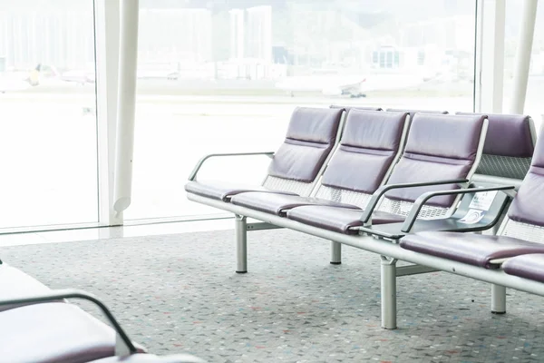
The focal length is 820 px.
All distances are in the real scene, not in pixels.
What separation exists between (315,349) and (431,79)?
5134mm

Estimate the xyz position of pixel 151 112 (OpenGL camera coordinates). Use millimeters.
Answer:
(-1060, 612, -7191)

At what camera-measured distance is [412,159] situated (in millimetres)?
4500

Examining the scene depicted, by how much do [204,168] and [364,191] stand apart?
10.3ft

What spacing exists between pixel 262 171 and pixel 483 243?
15.3ft

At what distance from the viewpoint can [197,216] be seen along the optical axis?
23.2 ft

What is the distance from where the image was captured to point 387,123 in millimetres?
4723

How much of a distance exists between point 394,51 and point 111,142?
3.02 meters

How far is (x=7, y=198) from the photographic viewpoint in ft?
22.2

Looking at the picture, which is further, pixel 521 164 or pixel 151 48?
pixel 151 48

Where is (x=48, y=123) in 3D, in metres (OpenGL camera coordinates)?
(-1.89, 0.49, -6.89)

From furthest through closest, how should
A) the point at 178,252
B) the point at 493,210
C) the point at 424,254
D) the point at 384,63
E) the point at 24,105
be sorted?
the point at 384,63
the point at 24,105
the point at 178,252
the point at 493,210
the point at 424,254

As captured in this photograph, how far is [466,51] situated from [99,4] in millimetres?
3697

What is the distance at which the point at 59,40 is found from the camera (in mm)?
6621

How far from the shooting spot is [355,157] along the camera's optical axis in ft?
15.9

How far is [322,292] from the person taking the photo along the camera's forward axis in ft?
14.6

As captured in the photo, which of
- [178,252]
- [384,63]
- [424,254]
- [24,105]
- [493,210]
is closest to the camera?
[424,254]

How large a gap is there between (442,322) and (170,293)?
1492 mm

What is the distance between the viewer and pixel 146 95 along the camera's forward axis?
7.10m

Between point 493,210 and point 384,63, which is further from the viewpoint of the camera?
point 384,63

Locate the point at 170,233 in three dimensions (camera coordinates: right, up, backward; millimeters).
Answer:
(-793, -405, -6340)

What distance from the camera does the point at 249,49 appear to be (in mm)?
7359

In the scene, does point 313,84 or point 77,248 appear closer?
point 77,248
